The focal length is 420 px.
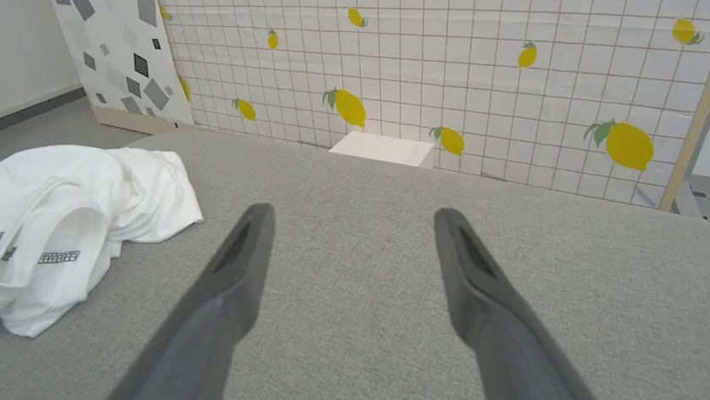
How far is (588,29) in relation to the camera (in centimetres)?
71.5

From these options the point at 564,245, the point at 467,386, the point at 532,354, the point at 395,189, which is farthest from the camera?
the point at 395,189

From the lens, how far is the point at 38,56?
167.0 cm

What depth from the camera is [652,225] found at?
1.126ft

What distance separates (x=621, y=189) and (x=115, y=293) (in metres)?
0.89

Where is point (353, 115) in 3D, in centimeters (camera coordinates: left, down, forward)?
(0.3, -21.0, 102.6)

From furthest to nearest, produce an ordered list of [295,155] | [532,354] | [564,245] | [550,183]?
[550,183], [295,155], [564,245], [532,354]

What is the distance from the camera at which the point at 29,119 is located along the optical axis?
5.595 ft

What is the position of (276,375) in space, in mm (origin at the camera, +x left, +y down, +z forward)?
(45, 100, 239)

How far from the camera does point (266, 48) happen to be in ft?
3.40

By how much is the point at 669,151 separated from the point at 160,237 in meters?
0.85

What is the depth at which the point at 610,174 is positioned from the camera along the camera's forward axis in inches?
32.65

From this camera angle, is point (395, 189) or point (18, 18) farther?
point (18, 18)

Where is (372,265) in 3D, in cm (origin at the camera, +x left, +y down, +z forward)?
(-1.3, 4.8, 31.0)

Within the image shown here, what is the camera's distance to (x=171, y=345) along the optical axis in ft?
0.21

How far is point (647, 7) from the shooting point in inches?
26.08

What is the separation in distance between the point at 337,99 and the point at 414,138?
8.45 inches

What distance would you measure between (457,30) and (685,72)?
1.271 feet

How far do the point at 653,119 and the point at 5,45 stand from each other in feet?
7.12

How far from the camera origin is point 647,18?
26.35 inches

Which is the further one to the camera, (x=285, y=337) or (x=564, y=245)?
(x=564, y=245)

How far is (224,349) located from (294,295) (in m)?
0.22

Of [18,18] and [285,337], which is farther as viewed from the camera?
[18,18]
